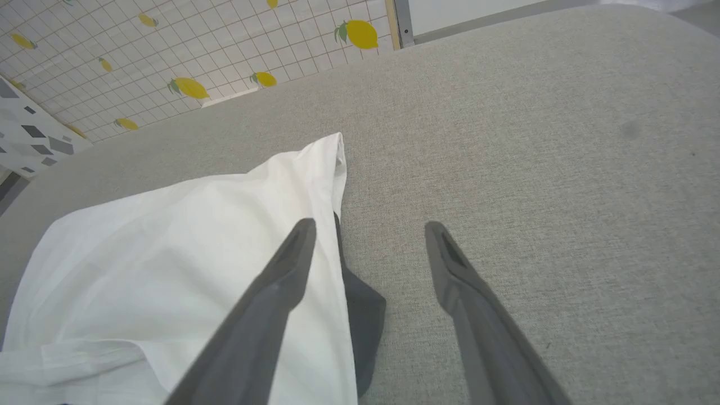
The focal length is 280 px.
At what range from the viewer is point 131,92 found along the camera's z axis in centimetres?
89.5

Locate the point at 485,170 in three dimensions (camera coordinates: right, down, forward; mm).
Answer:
(96, -24, 212)

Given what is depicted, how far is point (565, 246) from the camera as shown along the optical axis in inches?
6.70

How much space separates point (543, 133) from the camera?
0.723ft

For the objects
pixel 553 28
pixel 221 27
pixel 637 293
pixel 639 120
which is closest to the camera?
pixel 637 293

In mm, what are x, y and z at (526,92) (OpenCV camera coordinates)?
(153, -101, 251)

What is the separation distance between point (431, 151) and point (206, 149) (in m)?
0.256

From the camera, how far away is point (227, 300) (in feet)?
0.569

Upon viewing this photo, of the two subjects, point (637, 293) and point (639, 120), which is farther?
point (639, 120)

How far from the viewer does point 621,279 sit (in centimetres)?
15.3

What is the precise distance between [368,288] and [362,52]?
782 millimetres

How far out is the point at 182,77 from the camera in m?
0.858

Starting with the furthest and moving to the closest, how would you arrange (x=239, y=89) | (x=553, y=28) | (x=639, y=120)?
(x=239, y=89)
(x=553, y=28)
(x=639, y=120)

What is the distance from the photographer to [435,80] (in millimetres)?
293

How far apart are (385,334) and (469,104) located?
0.212 m

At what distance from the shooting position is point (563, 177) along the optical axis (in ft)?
0.639

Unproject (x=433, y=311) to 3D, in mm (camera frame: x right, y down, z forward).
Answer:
(45, 67, 169)

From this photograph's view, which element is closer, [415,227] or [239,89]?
[415,227]

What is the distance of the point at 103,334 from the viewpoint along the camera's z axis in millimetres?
180

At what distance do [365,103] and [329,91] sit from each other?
5.9 centimetres

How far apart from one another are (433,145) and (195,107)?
99.0 cm

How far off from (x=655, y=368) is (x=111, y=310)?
0.325m

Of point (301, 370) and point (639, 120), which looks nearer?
point (301, 370)
